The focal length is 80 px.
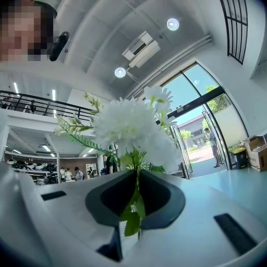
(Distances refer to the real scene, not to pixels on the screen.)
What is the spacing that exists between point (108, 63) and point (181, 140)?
5339 millimetres

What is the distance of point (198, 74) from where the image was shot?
89.92 inches

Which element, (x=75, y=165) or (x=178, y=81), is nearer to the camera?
(x=178, y=81)

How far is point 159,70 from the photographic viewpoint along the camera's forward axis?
10.007ft

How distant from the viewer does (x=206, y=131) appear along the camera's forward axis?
2.378 m

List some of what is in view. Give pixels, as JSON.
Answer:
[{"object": "white bloom", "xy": [126, 125]}]

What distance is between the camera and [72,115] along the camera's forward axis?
2.791 meters

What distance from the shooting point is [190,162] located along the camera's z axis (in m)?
2.826

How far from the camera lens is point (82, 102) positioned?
3.304 m

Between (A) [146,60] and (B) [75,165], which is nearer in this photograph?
(A) [146,60]

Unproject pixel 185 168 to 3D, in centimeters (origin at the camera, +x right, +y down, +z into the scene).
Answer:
(204.4, 138.8, 257.6)

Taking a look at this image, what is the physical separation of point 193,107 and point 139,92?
2.925 m

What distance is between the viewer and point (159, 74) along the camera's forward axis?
3.271m

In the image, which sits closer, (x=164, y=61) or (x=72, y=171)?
(x=164, y=61)

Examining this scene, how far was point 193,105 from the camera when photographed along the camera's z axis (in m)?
2.515

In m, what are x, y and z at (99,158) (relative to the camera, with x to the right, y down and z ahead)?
(-3.162, 2.340, 6.805)

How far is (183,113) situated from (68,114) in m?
4.736

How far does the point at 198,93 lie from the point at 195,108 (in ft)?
2.177
